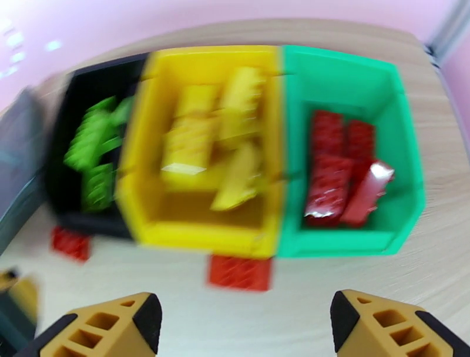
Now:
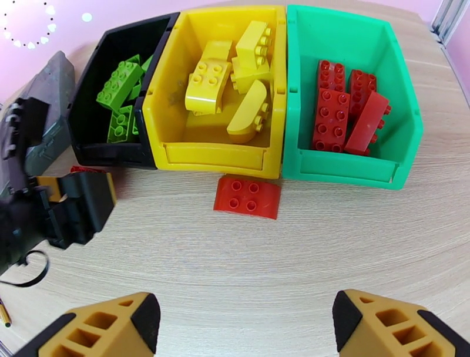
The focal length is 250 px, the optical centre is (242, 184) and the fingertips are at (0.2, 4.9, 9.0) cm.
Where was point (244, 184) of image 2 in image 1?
[235, 261]
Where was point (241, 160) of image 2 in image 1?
[232, 243]
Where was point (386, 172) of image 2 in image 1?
[383, 243]
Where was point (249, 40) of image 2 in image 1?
[238, 96]
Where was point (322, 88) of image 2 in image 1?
[318, 150]
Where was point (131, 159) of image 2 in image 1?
[114, 232]
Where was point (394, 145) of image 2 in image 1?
[393, 213]
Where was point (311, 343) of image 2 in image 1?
out of view
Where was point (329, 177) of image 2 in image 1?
[325, 254]
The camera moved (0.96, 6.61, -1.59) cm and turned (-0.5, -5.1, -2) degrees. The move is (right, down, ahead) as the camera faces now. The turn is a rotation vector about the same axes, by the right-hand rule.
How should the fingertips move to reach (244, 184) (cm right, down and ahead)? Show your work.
Match in image 1: (235, 261)
Lens distortion: small
With the camera's turn undone = (235, 261) rotated by (0.5, 5.1, 2) degrees = (255, 259)
Shift in y = 259 - 184 = 75 px
Pixels from centre = 259 - 184 = 75 px
Depth = (focal length * move down - pixels from centre * move ahead) / shift = (250 * 6.61 - 75 * (-1.59)) / 75 = (1652.5 - (-119.25)) / 75 = 1771.75 / 75 = 23.6 cm
Right of the camera = (x - centre x) * depth / focal length = (244 - 242) * 23.6 / 250 = 0.2 cm
Down from the camera = (y - centre y) * depth / focal length = (184 - 184) * 23.6 / 250 = 0.0 cm
Offset = (right, down, depth) - fingertips = (0.2, 0.0, 23.6) - (0.2, 4.9, 9.0) = (0.0, -4.9, 14.6) cm
Between the fingers? no
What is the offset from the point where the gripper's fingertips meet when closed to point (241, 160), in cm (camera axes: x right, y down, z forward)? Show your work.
Match in image 1: (232, 243)
Lens distortion: small
With the camera's turn undone = (232, 243) rotated by (0.5, 5.1, 2) degrees = (252, 241)
Shift in y = 241 - 160 = 81 px
Pixels from centre = 241 - 184 = 57 px
Depth = (focal length * move down - pixels from centre * move ahead) / shift = (250 * 6.61 - 57 * (-1.59)) / 81 = (1652.5 - (-90.63)) / 81 = 1743.13 / 81 = 21.5 cm
Right of the camera = (x - centre x) * depth / focal length = (241 - 242) * 21.5 / 250 = -0.1 cm
Down from the camera = (y - centre y) * depth / focal length = (160 - 184) * 21.5 / 250 = -2.1 cm
Offset = (right, down, depth) - fingertips = (-0.1, -2.1, 21.5) - (0.2, 4.9, 9.0) = (-0.3, -7.0, 12.5) cm
Between the fingers? no
